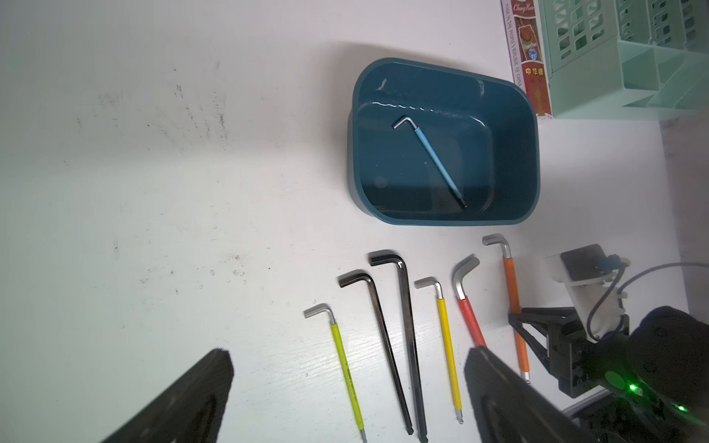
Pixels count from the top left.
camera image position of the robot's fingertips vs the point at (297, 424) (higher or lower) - Higher.
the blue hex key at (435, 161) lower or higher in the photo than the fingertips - Higher.
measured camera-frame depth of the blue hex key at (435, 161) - 336 mm.
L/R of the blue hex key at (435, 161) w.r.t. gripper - Right.
